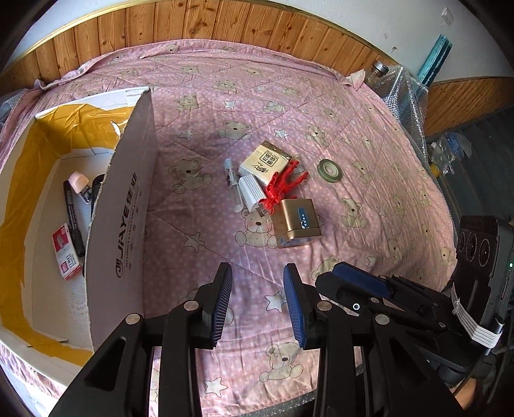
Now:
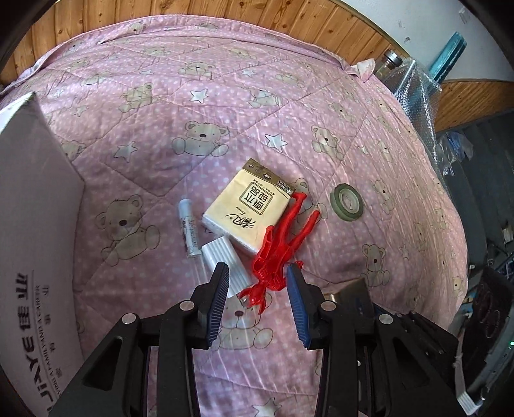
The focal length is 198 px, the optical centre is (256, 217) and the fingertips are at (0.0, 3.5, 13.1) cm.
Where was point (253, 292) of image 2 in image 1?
[266, 201]
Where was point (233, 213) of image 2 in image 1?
[256, 165]
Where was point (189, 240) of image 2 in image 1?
[231, 177]
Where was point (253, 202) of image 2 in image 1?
[267, 161]
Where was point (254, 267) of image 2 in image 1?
[267, 189]
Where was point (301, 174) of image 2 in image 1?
[297, 153]
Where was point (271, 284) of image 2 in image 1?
[276, 198]
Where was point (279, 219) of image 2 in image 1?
[282, 170]
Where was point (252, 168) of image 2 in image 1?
[266, 145]
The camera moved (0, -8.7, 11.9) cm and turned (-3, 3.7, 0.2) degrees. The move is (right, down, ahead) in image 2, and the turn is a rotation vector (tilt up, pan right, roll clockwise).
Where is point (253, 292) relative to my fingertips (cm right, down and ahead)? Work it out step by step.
Same point in image 1: (266, 201)
Lens distortion: small
With the camera's turn undone = (266, 201) rotated by (3, -3.7, -0.2) degrees = (253, 191)
Disparity in y = 191 - 292 = -101 px
Pixels from centre = 191 - 217 = -26 px
Depth = (focal length · move down - pixels from centre · move ahead) / disparity = (198 · (-8.7) - (-26) · 11.9) / (-101) = (-1722.6 - (-309.4)) / (-101) = -1413.2 / (-101) = 14.0 cm
Right of the camera ≈ -0.2 cm
Down from the camera ≈ 5.6 cm
Offset = (right, down, depth) - fingertips = (-0.2, 5.6, 14.0) - (0.0, 3.5, 13.1) = (-0.2, 2.1, 0.9) cm
Between the fingers? no
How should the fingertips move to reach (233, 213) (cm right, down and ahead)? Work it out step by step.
Same point in image 1: (256, 165)
Lens distortion: small
With the camera's turn undone = (256, 165) rotated by (3, -3.7, -0.2) degrees = (243, 154)
Disparity in y = 154 - 213 = -59 px
Pixels from centre = 154 - 217 = -63 px
Depth = (focal length · move down - pixels from centre · move ahead) / disparity = (198 · (-8.7) - (-63) · 11.9) / (-59) = (-1722.6 - (-749.7)) / (-59) = -972.9 / (-59) = 16.5 cm
Right of the camera = (x - centre x) · depth / focal length = (233 - 256) · 16.5 / 198 = -1.9 cm
Down from the camera = (y - centre y) · depth / focal length = (213 - 217) · 16.5 / 198 = -0.3 cm
Offset = (right, down, depth) - fingertips = (-1.9, -0.3, 16.5) - (0.0, 3.5, 13.1) = (-1.9, -3.8, 3.4) cm
Between the fingers? no
